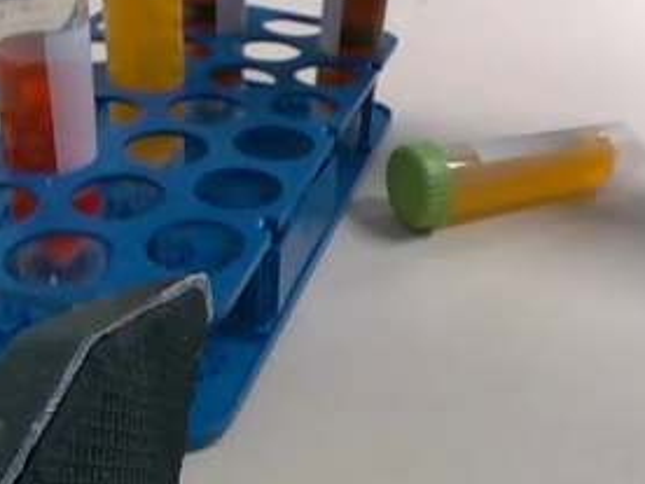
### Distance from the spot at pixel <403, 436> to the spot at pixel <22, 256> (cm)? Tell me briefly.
The distance is about 11.6 centimeters.

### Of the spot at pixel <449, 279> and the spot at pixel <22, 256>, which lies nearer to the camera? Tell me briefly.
The nearer one is the spot at pixel <22, 256>.

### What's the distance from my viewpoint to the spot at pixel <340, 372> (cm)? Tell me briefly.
28.8 centimeters from the camera.

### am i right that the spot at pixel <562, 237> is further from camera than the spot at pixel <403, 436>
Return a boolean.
True

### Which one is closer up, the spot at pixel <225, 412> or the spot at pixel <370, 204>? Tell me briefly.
The spot at pixel <225, 412>.

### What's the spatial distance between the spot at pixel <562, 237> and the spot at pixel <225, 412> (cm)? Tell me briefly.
roughly 16.8 centimeters

